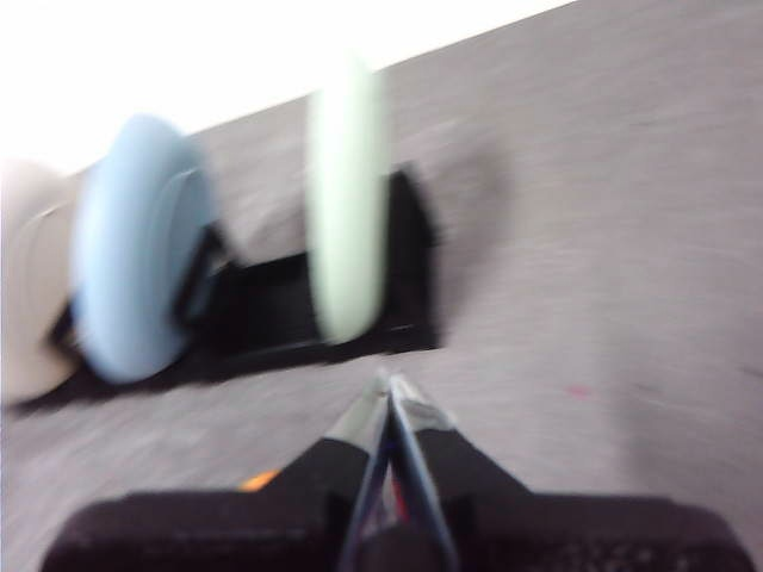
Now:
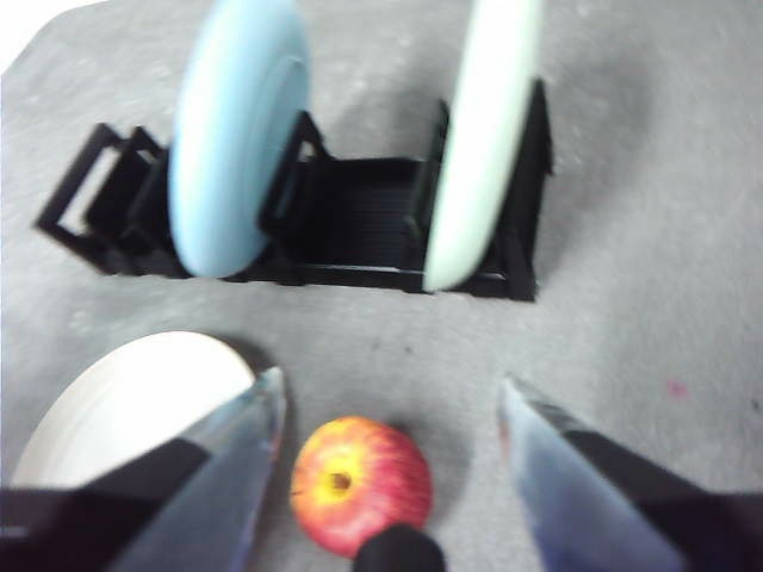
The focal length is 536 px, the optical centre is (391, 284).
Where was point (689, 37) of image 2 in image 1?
[529, 129]
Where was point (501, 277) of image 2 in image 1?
[403, 328]
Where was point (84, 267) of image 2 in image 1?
[1, 413]
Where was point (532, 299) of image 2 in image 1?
[437, 346]
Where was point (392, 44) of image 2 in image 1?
[294, 173]
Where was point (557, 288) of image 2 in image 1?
[457, 332]
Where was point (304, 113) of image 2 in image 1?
[208, 225]
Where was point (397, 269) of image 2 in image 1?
[310, 343]
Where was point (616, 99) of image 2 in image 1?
[481, 181]
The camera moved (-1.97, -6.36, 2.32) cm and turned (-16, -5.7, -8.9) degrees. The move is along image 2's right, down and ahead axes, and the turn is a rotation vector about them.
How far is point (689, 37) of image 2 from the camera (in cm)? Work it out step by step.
In image 1: (529, 129)
Lens distortion: small
Without the rotation = (529, 129) rotated by (16, 5.7, 8.9) degrees = (649, -28)
Shift in y = -28 - 37 = -65 px
Pixels from centre = -28 - 284 = -312 px
Depth = (focal length · move down - pixels from centre · move ahead) / shift = (536 · (-6.36) - (-312) · 2.32) / (-65) = (-3408.96 - (-723.84)) / (-65) = -2685.12 / (-65) = 41.3 cm
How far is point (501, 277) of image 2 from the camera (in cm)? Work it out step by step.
In image 1: (403, 328)
Lens distortion: small
Without the rotation = (403, 328) rotated by (16, 5.7, 8.9) degrees = (462, 183)
Shift in y = 183 - 277 = -94 px
Pixels from centre = 183 - 284 = -101 px
Depth = (focal length · move down - pixels from centre · move ahead) / shift = (536 · (-6.36) - (-101) · 2.32) / (-94) = (-3408.96 - (-234.32)) / (-94) = -3174.64 / (-94) = 33.8 cm
